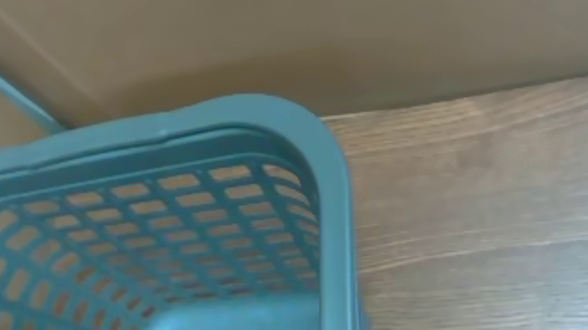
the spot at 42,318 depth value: 17.9 inches
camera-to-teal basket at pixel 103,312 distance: 20.1 inches
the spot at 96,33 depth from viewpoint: 23.6 inches
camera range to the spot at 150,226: 16.7 inches
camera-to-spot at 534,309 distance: 19.2 inches
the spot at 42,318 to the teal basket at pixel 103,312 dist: 2.6 inches
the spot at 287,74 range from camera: 24.7 inches
